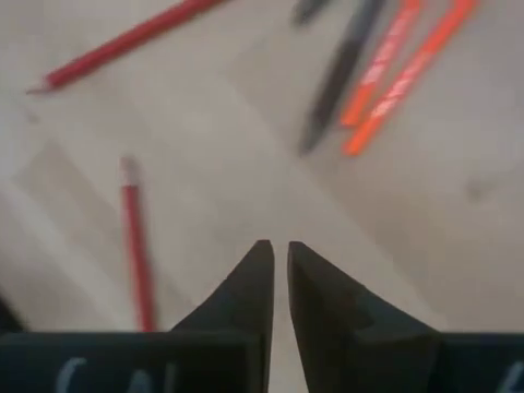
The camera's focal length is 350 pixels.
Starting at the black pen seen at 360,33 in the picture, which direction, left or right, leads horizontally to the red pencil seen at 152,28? left
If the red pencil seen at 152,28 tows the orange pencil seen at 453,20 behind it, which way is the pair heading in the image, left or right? left
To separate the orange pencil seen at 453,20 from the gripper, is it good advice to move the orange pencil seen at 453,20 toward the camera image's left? no
